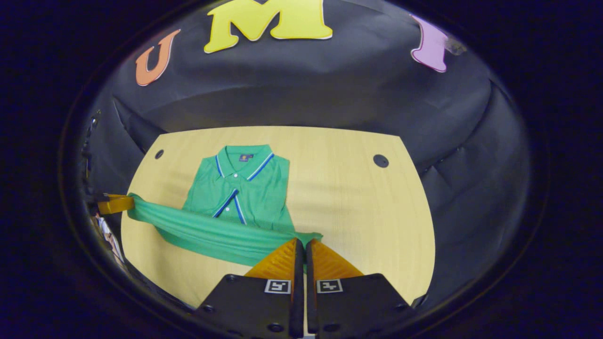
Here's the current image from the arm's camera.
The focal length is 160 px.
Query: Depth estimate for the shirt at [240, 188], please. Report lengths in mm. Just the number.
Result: 356
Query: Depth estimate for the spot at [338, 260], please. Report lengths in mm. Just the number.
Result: 97
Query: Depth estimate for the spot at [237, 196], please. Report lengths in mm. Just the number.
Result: 341
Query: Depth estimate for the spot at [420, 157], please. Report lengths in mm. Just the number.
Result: 577
